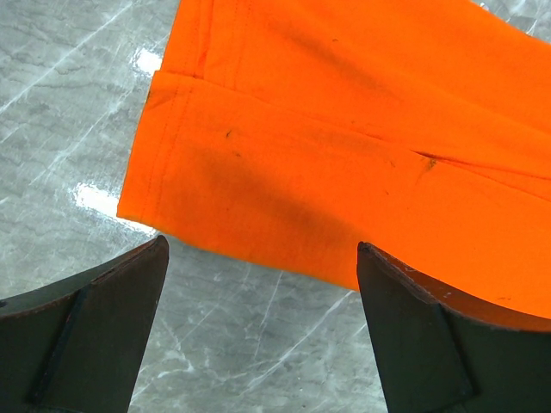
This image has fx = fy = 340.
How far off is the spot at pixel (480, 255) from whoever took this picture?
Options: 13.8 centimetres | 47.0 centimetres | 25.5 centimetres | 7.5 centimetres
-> 25.5 centimetres
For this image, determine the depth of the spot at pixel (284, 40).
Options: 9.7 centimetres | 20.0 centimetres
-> 20.0 centimetres
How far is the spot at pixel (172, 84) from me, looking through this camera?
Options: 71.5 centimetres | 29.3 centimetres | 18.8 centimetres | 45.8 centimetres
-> 18.8 centimetres
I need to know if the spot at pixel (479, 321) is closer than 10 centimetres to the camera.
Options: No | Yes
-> Yes
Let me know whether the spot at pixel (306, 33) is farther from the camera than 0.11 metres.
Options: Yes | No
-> Yes
